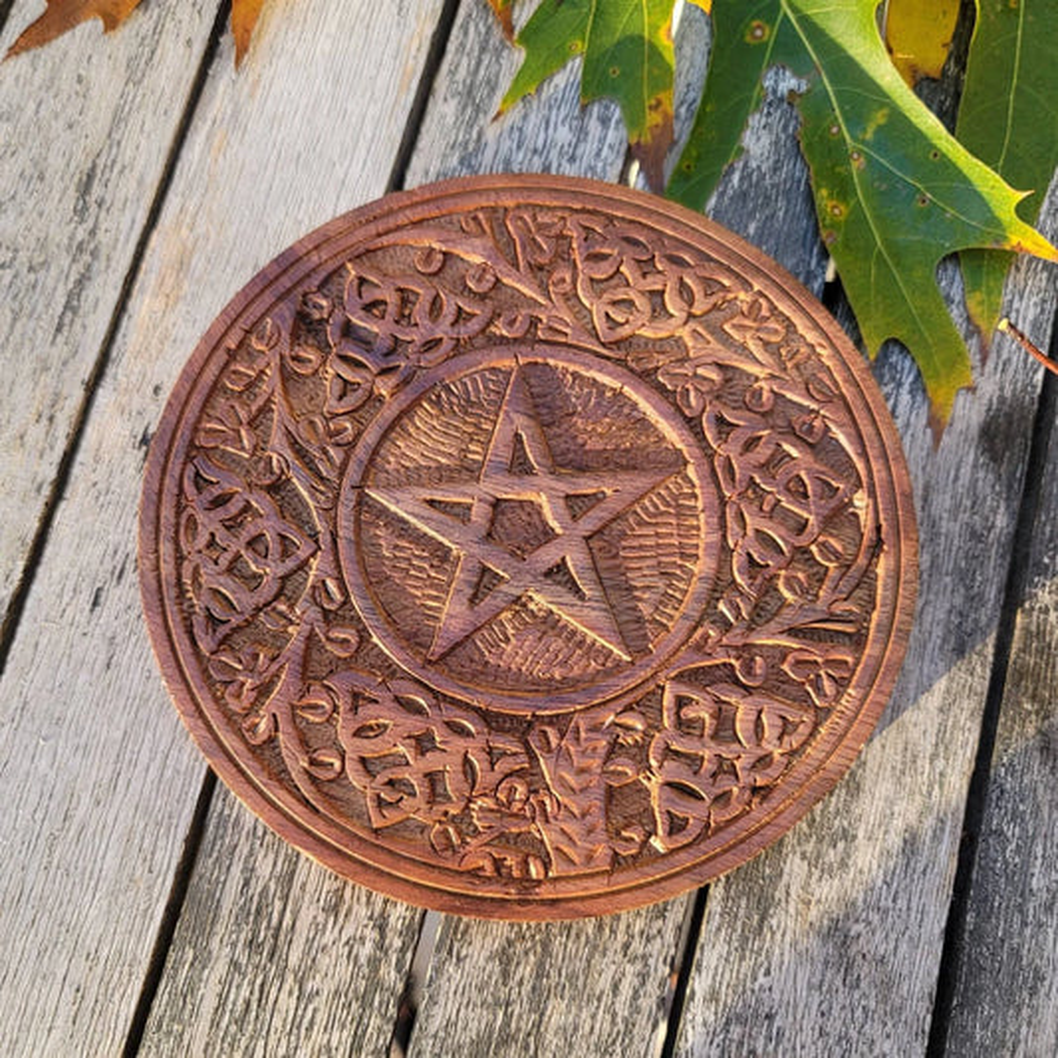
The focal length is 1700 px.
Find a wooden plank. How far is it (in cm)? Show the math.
Location: (284, 937)
Edge pixels: (177, 929), (403, 983)
Apparent span = √((403 - 177)² + (983 - 929)²) = 232 px
True span ≈ 6.0 cm
Depth = focal length · true span / apparent span = 1700 · 6.0 / 232 = 44.0 cm
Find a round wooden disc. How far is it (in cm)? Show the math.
Location: (529, 546)
Edge pixels: (147, 493), (910, 606)
Apparent span = √((910 - 147)² + (606 - 493)²) = 771 px
True span ≈ 19.9 cm
Depth = focal length · true span / apparent span = 1700 · 19.9 / 771 = 43.9 cm
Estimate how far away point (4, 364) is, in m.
0.48
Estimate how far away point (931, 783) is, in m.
0.44
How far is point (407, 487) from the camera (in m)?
0.45
